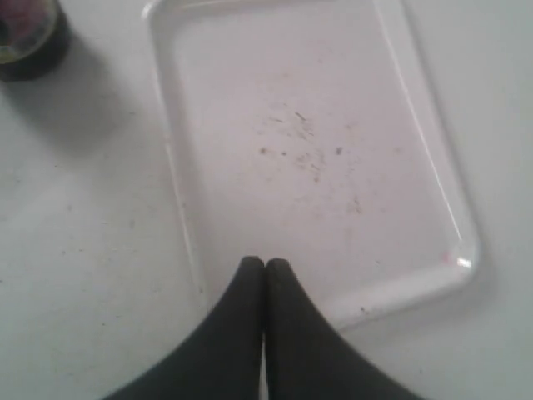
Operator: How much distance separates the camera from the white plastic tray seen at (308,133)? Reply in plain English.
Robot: Measured from the camera, the white plastic tray seen at (308,133) is 29.5 cm away.
